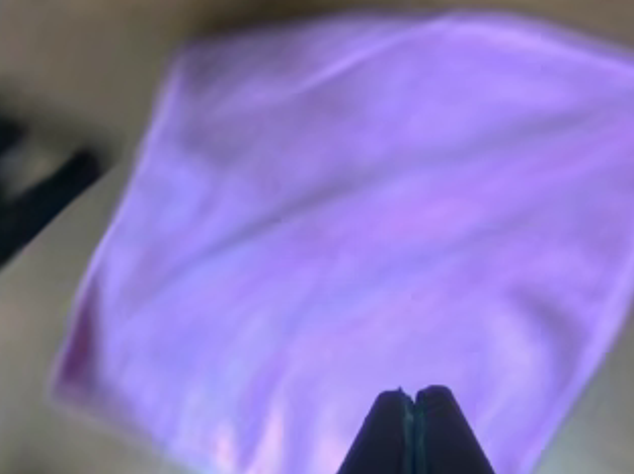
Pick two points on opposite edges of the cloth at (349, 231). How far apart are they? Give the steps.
True span ~ 29.0 cm
Edges: (143, 146), (613, 341)
Span in the image = sqrt((613 - 143)**2 + (341 - 146)**2) = 509 px
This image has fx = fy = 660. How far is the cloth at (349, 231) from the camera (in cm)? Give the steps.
Depth = focal length * true span / span in the image = 660 * 29.0 / 509 = 37.6 cm
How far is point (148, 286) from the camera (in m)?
0.399
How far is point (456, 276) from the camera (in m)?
0.345
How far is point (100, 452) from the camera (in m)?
0.410
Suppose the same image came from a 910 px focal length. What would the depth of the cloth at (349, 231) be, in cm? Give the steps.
Depth = focal length * true span / span in the image = 910 * 29.0 / 509 = 51.8 cm
